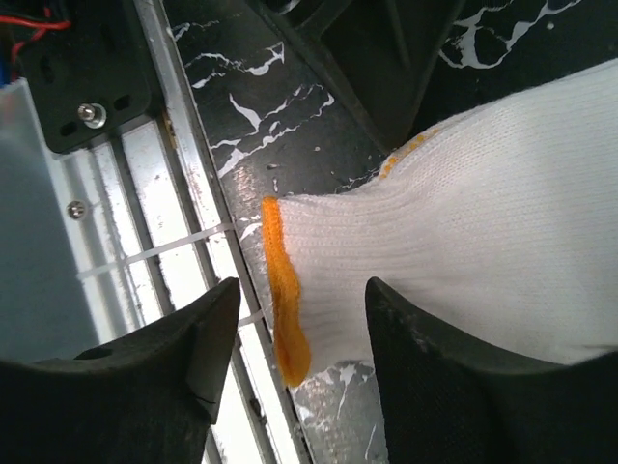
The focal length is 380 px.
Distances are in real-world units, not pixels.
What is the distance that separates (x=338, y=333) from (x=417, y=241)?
0.166ft

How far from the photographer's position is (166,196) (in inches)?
7.83

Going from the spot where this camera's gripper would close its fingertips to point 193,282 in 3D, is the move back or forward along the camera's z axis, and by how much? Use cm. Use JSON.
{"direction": "forward", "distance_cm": 4.6}

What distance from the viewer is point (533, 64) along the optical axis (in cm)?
16.1

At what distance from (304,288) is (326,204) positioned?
0.036 metres

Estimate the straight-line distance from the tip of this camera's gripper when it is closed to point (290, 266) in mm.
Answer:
11

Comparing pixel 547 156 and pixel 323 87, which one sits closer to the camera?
pixel 547 156

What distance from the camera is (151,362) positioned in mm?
68

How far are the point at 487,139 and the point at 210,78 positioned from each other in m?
0.136

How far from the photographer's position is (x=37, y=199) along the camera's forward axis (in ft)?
0.701

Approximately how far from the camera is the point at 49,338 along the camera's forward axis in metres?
0.212

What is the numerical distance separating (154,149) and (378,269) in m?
0.133

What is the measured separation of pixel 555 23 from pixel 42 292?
0.289 m

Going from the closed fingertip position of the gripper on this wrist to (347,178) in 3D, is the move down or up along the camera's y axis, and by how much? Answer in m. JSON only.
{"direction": "up", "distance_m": 0.047}

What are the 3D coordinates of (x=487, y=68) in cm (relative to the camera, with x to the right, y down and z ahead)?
(7.8, -7.4, 16.4)

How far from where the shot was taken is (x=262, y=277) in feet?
0.614

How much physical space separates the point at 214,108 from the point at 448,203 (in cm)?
12.3

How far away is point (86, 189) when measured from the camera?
0.207 m

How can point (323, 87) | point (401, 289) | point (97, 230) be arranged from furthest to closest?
point (97, 230)
point (323, 87)
point (401, 289)

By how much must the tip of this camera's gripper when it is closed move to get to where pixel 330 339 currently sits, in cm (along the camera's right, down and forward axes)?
(1.1, 2.4, 1.0)

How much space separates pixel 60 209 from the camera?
210 millimetres

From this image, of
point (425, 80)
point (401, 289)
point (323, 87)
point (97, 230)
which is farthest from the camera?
point (97, 230)

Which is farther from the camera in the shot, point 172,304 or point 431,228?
point 172,304

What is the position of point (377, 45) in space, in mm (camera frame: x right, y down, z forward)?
(21, -59, 116)

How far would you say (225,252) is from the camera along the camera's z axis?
7.56 inches

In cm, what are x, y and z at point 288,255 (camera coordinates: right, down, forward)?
(-0.9, 0.8, 15.7)
